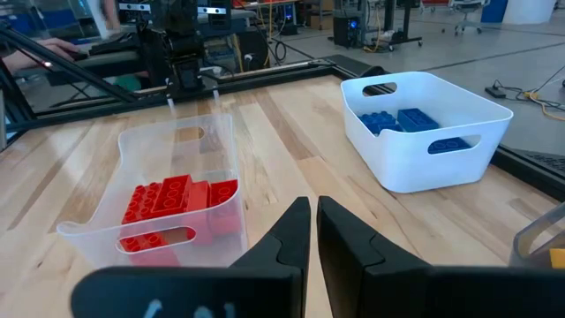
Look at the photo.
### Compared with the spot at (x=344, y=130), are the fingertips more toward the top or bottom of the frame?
Bottom

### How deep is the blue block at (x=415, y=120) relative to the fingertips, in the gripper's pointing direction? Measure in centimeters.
Approx. 31.4 centimeters

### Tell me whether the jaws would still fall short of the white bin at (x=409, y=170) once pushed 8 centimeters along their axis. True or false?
True

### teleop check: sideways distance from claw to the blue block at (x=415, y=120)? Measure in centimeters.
17.8 centimeters to the right

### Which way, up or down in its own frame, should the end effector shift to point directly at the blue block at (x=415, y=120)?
Down

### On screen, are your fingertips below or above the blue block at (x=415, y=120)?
Below

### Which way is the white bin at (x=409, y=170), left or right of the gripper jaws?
Right

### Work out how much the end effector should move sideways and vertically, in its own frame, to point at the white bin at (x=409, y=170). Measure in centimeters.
12.2 centimeters to the right / 6.4 centimeters down

